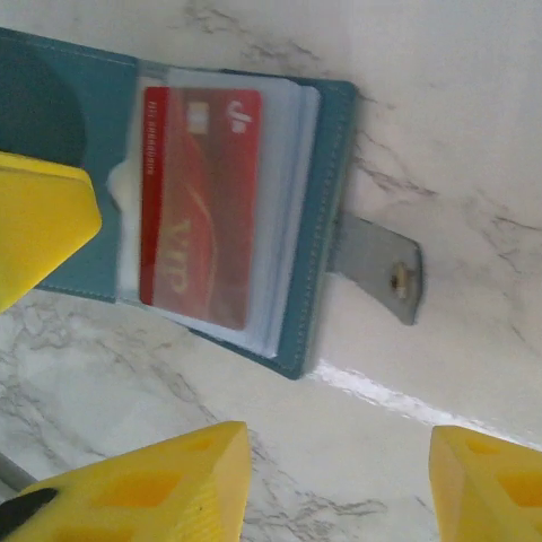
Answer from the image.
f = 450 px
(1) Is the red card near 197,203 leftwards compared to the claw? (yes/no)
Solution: Yes.
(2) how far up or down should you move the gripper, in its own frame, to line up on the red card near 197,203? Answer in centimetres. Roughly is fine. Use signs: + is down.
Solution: -3
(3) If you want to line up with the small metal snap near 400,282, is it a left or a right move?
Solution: right
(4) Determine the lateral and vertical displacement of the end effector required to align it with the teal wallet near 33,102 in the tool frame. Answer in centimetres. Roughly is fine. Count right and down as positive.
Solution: [-13, -6]
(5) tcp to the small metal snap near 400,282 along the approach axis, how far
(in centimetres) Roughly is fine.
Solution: 6
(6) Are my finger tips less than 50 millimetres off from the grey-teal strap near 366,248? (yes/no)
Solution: No.
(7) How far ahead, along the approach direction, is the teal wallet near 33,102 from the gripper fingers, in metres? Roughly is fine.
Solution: 0.12
